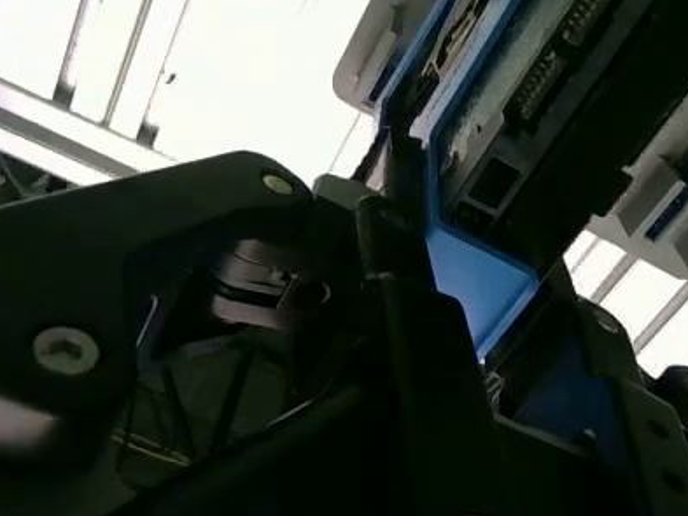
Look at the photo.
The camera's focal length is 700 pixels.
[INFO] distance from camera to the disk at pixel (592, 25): 0.098 metres
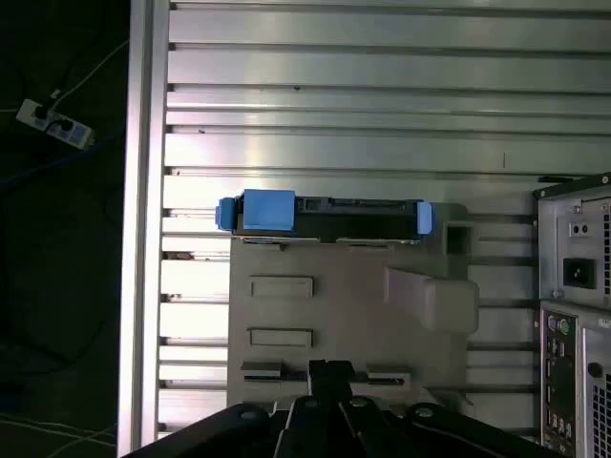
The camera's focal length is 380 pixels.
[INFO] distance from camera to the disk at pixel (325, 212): 0.199 metres
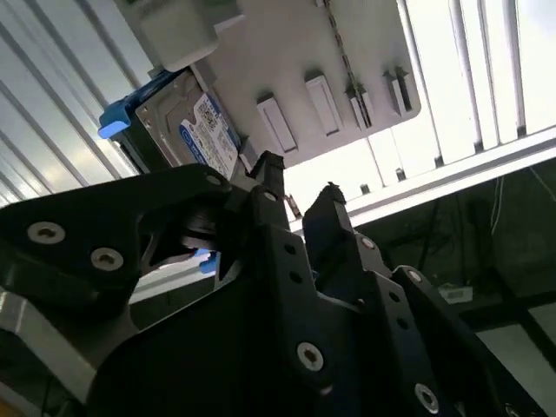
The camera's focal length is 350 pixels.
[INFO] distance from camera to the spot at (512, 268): 1.485 metres
